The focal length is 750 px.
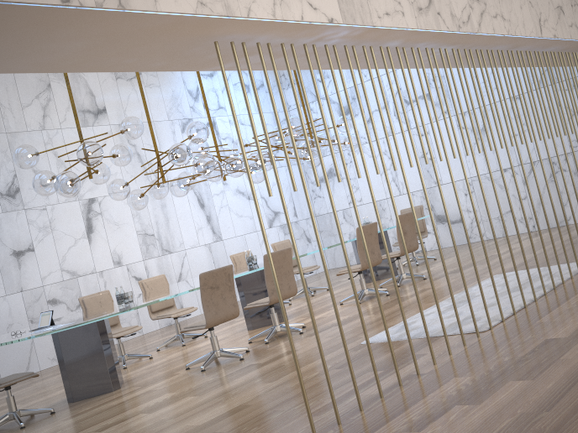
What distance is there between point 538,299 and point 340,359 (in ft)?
6.55

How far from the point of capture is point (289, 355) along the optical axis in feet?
24.4

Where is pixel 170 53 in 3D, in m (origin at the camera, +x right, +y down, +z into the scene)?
(-0.74, -1.03, 4.67)

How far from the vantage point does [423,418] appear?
4.32m

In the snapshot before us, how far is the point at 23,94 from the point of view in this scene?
12.2m

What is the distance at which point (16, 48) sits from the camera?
12.5 ft

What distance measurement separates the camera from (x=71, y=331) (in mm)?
7913

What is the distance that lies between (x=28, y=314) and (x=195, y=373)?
15.7ft

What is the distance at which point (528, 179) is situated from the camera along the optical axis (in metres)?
13.7

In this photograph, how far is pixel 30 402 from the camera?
865 cm

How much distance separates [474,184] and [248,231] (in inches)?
182

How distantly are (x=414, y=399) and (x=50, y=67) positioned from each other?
3.01m

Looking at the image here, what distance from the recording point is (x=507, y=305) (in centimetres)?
699

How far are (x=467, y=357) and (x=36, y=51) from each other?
142 inches

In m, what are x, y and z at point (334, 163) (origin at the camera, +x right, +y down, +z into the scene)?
(0.31, -0.37, 5.10)

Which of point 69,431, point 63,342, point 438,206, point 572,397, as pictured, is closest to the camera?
point 572,397

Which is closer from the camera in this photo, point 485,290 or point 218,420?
point 218,420

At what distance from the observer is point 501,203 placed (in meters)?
14.1

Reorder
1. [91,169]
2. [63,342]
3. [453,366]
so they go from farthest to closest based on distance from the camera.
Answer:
[91,169]
[63,342]
[453,366]

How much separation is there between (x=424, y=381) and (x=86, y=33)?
314 centimetres

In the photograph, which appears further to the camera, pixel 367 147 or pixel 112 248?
pixel 367 147

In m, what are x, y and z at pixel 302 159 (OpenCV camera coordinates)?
(0.23, -0.94, 12.35)

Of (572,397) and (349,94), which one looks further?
(349,94)
